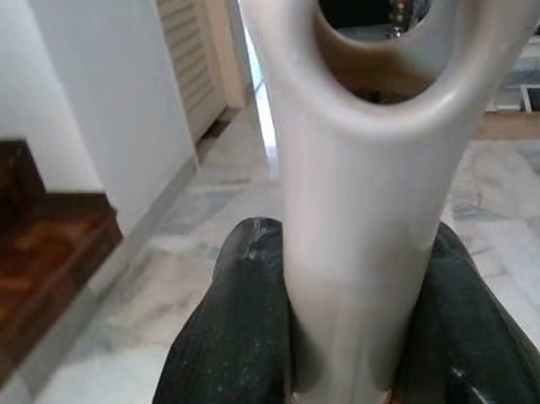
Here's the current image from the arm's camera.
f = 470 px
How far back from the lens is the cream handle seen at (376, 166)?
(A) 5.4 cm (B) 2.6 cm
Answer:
(A) 5.4 cm
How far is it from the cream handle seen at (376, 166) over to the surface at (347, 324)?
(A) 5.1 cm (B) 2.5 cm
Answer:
(B) 2.5 cm
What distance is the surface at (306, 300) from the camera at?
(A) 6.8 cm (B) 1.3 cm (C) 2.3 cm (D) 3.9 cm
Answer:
(A) 6.8 cm
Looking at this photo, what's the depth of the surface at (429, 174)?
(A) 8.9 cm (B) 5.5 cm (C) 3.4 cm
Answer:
(B) 5.5 cm
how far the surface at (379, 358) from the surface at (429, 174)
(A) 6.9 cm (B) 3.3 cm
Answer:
(B) 3.3 cm
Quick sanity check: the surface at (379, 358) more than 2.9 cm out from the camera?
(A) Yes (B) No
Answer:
(A) Yes
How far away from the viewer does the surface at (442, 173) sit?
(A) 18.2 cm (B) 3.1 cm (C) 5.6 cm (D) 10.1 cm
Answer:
(C) 5.6 cm
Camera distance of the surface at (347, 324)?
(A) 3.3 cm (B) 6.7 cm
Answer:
(B) 6.7 cm
